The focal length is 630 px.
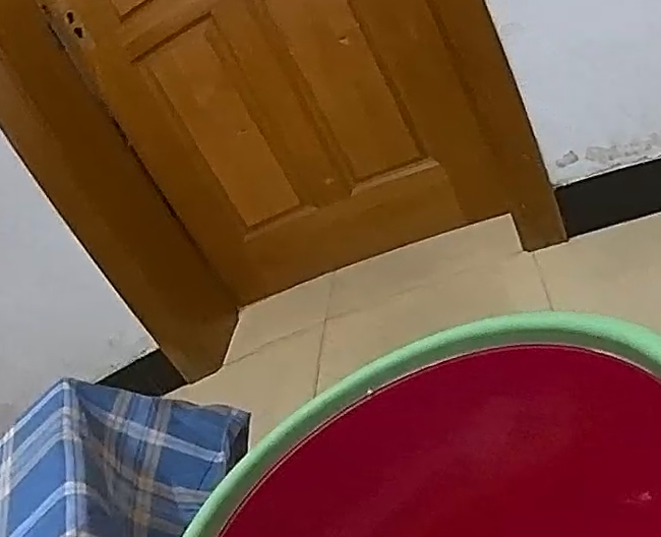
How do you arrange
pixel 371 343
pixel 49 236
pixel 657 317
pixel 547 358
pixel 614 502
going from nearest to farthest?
pixel 547 358 < pixel 614 502 < pixel 657 317 < pixel 371 343 < pixel 49 236

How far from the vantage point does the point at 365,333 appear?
4.379 feet

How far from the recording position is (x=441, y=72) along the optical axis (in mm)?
1347

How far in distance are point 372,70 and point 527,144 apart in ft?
1.319

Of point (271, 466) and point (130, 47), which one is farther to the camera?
point (130, 47)

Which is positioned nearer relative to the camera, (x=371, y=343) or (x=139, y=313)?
(x=371, y=343)

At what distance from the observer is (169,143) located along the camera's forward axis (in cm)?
153.0

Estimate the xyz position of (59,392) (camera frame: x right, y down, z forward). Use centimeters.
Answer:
(-20.9, 7.8, 44.1)

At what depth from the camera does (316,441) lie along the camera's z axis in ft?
0.923

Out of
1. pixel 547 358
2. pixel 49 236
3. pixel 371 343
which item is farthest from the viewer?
pixel 49 236

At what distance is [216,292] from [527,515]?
1432 mm

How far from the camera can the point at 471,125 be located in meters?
1.397

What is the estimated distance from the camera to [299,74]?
1.404 meters

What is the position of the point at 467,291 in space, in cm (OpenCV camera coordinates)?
(28.2, 4.5, 128.0)

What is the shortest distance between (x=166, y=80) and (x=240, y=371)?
2.414ft

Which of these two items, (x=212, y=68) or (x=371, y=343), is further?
(x=212, y=68)

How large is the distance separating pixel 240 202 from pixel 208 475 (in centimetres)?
117.6

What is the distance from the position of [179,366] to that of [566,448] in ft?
4.530

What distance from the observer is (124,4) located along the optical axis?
4.453ft

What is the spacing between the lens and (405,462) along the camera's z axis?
0.289 metres

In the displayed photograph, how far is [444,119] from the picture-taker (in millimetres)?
1400

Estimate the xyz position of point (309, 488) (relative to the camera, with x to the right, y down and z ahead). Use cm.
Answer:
(-1.1, 10.2, 28.2)

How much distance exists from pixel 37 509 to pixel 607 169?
1.195 m
